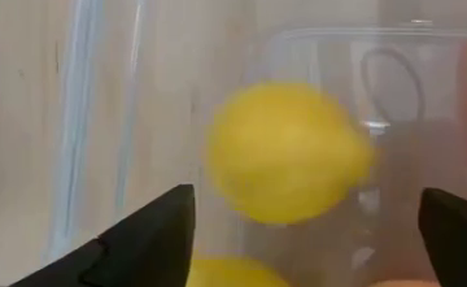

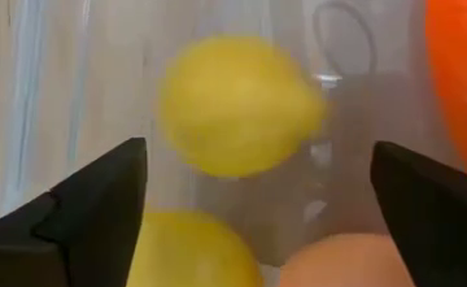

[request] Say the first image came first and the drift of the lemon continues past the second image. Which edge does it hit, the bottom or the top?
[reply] the top
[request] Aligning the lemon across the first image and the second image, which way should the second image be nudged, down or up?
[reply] down
